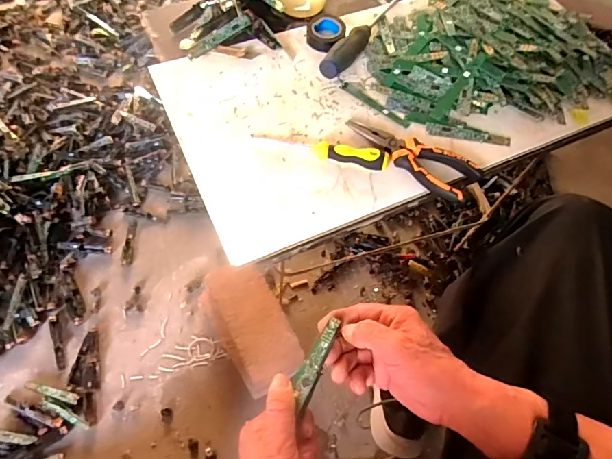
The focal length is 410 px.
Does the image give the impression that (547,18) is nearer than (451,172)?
No

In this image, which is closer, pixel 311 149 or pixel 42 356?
pixel 311 149

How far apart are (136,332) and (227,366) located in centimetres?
18.4

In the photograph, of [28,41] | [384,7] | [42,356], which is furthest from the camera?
[28,41]

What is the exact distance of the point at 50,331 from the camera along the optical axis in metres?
0.755

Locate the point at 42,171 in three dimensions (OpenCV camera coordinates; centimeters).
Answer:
(-54.5, -12.0, 85.3)

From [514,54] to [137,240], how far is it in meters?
0.738

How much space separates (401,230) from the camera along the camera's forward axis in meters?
0.917

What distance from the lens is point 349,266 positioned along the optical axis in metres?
0.876

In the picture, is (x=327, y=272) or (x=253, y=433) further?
(x=327, y=272)

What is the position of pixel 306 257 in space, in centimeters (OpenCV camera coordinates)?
(0.1, 6.1, 88.0)

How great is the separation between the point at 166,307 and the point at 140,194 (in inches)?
10.40

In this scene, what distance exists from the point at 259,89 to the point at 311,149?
0.349 ft

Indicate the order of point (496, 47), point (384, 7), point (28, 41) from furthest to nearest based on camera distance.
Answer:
point (28, 41)
point (384, 7)
point (496, 47)

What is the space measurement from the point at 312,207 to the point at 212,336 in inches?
18.23

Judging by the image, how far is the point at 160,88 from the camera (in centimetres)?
48.4

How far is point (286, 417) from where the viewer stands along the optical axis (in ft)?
1.108

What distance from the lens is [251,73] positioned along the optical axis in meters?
0.508

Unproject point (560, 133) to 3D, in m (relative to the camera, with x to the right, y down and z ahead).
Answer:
(0.303, -0.114, 0.493)

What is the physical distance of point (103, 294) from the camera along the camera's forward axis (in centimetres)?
80.4

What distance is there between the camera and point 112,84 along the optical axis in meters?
1.010

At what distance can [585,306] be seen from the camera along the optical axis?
352mm

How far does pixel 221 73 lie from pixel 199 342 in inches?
19.75
